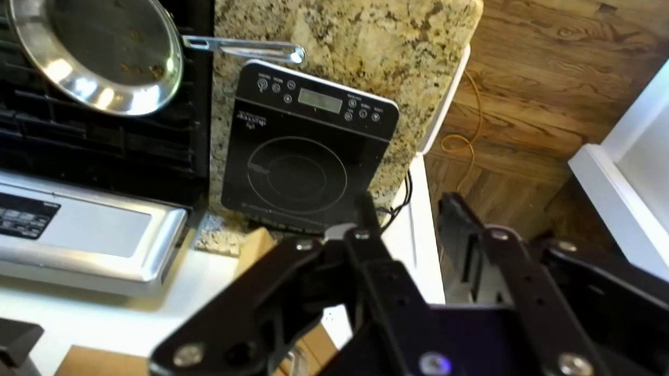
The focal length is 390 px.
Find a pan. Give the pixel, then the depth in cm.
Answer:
(111,39), 66.9 cm

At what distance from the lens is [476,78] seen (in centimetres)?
169.8

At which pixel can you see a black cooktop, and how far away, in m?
(299, 176), 0.811 m

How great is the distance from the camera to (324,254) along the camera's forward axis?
0.403 feet

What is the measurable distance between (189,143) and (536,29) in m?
1.41

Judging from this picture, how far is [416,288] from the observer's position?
94mm

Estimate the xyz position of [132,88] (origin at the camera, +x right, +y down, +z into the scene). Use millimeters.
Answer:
(-361, -179, 706)

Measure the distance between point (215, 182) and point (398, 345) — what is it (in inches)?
34.63

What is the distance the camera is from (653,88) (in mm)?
1630

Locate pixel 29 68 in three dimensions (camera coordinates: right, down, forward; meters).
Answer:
(-0.564, -0.221, 0.732)

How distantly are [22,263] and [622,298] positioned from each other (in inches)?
33.73

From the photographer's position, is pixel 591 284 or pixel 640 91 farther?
pixel 640 91

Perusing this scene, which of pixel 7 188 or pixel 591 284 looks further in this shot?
pixel 7 188

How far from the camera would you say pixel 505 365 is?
0.259 ft

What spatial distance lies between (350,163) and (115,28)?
0.47m

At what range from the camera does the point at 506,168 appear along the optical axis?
2021mm

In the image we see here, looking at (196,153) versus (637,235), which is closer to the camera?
(196,153)

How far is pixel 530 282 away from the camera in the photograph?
0.10m

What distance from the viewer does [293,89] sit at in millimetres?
693
